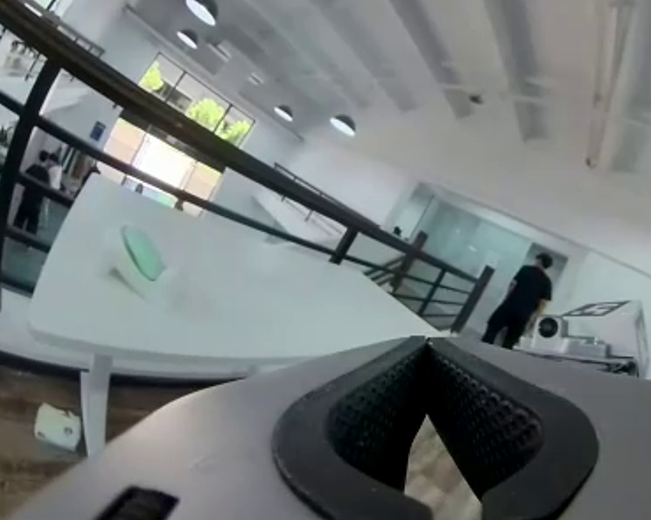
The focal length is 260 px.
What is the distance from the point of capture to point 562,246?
3.69m

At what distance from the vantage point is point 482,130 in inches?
156.82

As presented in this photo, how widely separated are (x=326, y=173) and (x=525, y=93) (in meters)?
4.83

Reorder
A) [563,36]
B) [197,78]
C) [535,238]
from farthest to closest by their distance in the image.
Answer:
[197,78] → [535,238] → [563,36]

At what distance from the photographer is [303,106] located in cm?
657.1

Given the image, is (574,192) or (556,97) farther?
(574,192)

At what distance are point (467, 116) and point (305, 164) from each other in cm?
430.1

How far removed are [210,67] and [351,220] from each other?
655.6cm

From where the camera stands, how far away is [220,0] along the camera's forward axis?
160.86 inches

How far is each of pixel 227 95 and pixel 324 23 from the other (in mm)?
3361

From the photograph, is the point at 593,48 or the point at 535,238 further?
the point at 535,238

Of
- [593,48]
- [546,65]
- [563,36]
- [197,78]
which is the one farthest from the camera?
[197,78]

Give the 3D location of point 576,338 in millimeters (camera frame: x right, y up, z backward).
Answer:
(191, -75, -152)

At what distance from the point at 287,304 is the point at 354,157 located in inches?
234.67

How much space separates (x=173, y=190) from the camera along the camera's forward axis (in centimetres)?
100.3

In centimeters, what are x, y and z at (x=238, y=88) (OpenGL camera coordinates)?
(-239.7, 403.1, -594.8)

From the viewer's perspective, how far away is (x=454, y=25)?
2.36 meters

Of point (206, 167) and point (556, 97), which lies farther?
point (206, 167)

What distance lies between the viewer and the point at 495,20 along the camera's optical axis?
5.657ft

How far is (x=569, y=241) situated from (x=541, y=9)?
10.560 feet

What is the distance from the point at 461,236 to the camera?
17.003ft

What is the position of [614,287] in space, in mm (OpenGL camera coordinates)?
(3773, -600, -2250)

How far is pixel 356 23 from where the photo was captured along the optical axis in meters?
3.50
